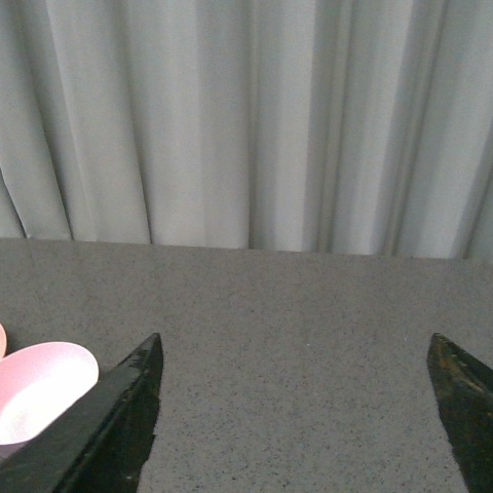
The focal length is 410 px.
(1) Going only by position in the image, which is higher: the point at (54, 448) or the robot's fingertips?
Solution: the robot's fingertips
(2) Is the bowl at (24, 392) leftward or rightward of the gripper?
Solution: left
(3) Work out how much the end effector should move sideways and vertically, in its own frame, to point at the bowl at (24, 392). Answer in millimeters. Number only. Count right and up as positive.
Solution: -254, -277
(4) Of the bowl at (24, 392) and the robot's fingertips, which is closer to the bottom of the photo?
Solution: the bowl at (24, 392)
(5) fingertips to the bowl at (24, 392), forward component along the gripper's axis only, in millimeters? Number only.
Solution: 222
